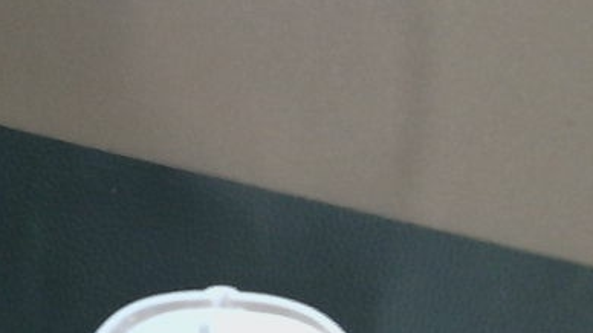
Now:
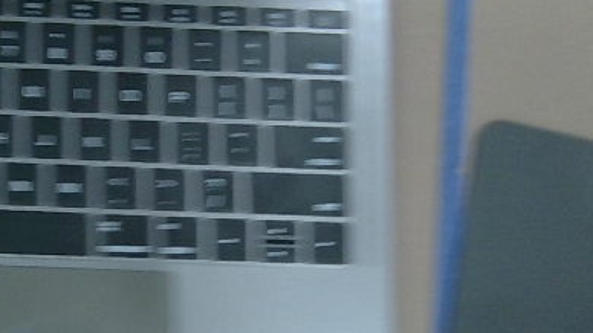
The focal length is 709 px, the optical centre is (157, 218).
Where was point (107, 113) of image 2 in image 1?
out of view
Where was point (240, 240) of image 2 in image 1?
out of view
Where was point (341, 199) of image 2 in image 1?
out of view
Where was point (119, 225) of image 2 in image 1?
out of view
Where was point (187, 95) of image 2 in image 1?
out of view
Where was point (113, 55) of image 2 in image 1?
out of view
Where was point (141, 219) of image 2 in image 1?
out of view
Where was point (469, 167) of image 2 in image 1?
out of view
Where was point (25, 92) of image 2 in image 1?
out of view
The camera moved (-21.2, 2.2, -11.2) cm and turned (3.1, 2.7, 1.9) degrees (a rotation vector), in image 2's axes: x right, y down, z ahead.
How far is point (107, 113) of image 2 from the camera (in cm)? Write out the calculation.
Same point in image 1: out of view, so can't triangulate
Estimated depth ≈ 27.7 cm
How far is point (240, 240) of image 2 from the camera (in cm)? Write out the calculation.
Same point in image 1: out of view, so can't triangulate
Estimated depth ≈ 27.6 cm
